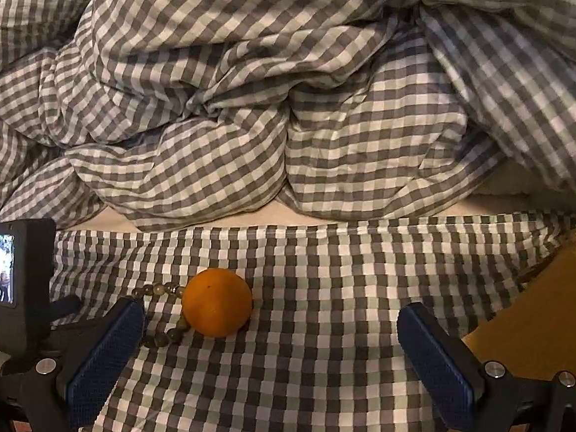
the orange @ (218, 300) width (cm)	5.3
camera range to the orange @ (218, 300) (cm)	21.7
